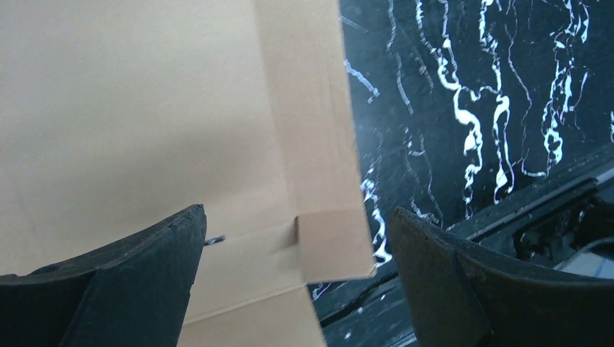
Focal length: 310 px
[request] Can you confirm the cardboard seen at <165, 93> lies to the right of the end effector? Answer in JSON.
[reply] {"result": false}
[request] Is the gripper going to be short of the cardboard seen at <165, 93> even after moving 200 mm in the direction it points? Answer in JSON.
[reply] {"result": false}
